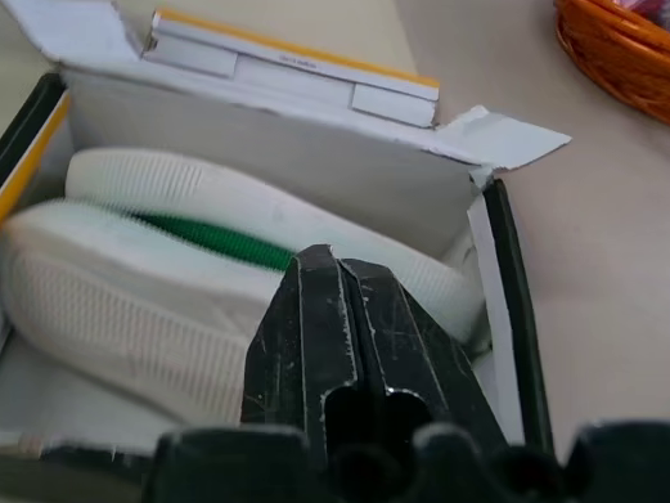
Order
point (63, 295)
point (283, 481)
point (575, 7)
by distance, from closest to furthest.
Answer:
point (283, 481) < point (63, 295) < point (575, 7)

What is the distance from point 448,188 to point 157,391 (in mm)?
122

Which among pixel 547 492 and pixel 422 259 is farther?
pixel 422 259

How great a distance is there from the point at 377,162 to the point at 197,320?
8.6 cm

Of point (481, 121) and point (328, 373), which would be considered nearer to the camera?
point (328, 373)

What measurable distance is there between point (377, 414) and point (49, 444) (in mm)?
90

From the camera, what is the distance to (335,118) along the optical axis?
184 mm

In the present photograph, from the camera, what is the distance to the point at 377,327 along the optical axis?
0.229 ft

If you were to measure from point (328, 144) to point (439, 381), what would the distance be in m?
0.137

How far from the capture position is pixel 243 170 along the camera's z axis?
19.5 cm

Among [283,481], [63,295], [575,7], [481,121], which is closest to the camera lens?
[283,481]

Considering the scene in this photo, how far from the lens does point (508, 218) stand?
175 millimetres

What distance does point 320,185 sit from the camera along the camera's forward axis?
7.80 inches

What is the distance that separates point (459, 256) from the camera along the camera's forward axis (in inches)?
7.65

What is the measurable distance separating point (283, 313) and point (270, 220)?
0.103 m

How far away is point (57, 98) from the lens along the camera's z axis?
17.1 cm

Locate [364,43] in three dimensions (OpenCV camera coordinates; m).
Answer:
(0.018, -0.126, 0.307)

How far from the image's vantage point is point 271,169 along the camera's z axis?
0.195 metres

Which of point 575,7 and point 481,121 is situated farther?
point 575,7

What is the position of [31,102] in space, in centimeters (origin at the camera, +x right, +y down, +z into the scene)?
(-10.3, -5.1, 16.4)

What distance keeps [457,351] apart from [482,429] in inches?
0.41

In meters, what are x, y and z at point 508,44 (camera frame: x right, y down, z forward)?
(0.120, -0.143, 0.357)

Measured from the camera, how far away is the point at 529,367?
5.53 inches
